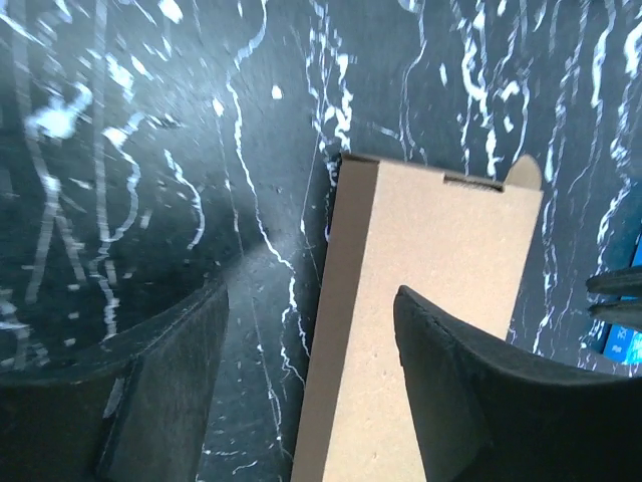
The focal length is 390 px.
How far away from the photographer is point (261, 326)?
191 millimetres

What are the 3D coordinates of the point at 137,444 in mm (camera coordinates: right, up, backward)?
(-34, -39, -75)

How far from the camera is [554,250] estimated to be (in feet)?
1.061

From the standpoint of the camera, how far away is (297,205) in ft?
0.609

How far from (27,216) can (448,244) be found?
17.9 centimetres

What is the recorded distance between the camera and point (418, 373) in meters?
0.114

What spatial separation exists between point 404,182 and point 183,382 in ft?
0.403

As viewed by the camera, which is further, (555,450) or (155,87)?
(155,87)

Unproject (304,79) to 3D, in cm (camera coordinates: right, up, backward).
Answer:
(-0.4, 7.2, -17.2)

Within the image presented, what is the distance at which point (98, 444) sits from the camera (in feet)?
0.206

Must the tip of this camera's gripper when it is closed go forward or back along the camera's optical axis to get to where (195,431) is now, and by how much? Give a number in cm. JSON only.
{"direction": "back", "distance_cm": 3.9}

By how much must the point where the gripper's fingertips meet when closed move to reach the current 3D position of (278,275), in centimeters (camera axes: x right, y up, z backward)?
(-1.5, 0.4, -4.0)

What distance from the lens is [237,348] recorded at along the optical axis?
0.187 meters

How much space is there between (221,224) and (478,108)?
0.559 ft

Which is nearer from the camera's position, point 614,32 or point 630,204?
point 614,32

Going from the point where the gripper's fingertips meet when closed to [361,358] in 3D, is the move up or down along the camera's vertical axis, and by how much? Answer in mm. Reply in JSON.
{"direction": "down", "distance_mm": 36}

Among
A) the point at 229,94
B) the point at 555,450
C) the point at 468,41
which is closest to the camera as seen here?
the point at 555,450

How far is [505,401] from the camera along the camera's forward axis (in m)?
0.063

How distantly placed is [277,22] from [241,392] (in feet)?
0.554

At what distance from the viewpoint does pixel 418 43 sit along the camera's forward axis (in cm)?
20.0

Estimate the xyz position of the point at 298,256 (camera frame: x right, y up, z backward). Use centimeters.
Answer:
(-0.7, -0.6, -19.3)

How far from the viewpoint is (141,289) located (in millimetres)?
157

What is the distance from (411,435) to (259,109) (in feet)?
0.631

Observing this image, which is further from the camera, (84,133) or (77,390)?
(84,133)

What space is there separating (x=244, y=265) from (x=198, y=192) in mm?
39

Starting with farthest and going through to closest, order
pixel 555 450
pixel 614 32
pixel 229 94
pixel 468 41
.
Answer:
pixel 614 32, pixel 468 41, pixel 229 94, pixel 555 450

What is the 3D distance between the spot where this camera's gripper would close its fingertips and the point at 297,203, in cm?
5.3
